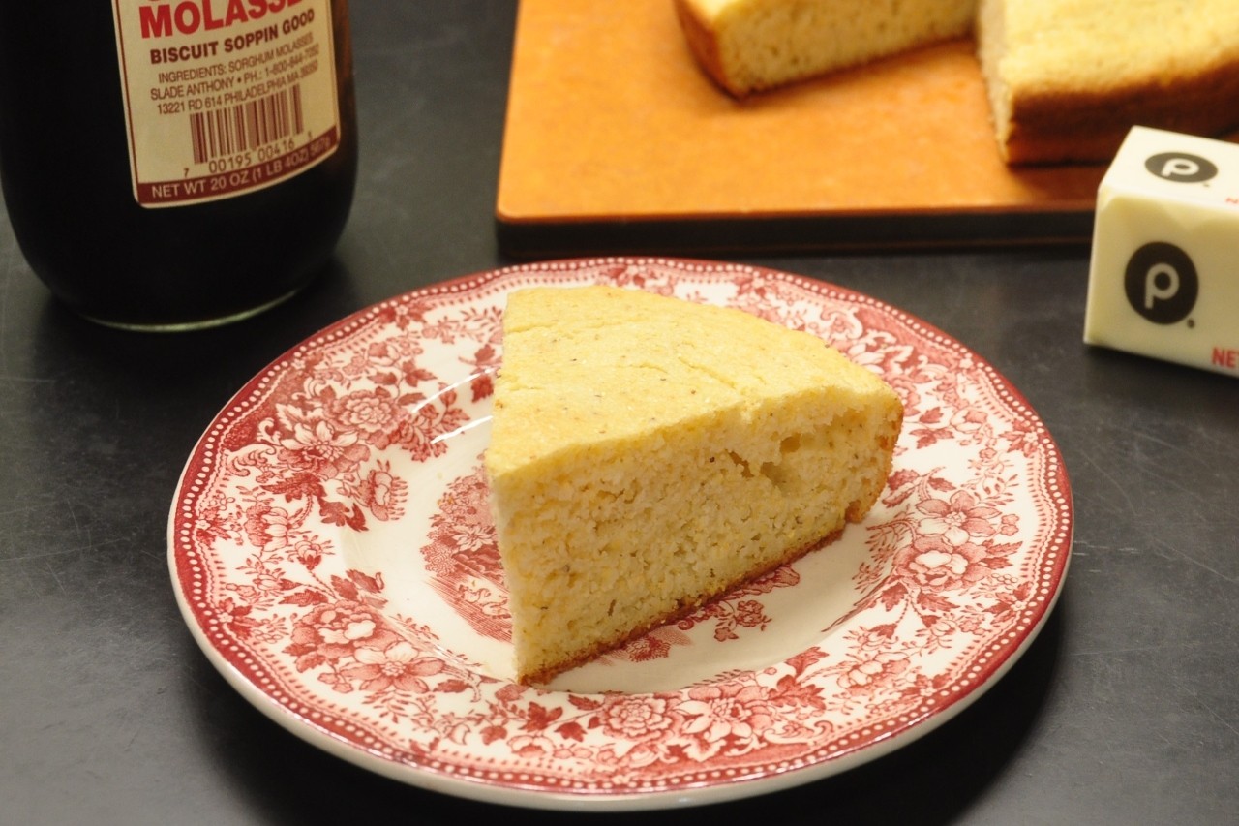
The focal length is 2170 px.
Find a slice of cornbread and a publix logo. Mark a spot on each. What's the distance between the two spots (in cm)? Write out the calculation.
Slice of cornbread: at (664, 462), depth ≈ 42.8 cm
Publix logo: at (1162, 283), depth ≈ 51.1 cm
Difference in the image plane ≈ 12.5 cm
Depth difference = 51.1 − 42.8 = 8.3 cm
Straight-line distance = √(difference in the image plane² + depth difference²) = √(12.5² + 8.3²) = 15.0 cm
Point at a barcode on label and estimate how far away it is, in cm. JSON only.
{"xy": [246, 124], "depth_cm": 48.5}
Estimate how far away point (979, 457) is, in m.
0.457
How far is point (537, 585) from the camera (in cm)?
42.3
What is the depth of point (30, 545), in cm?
46.5
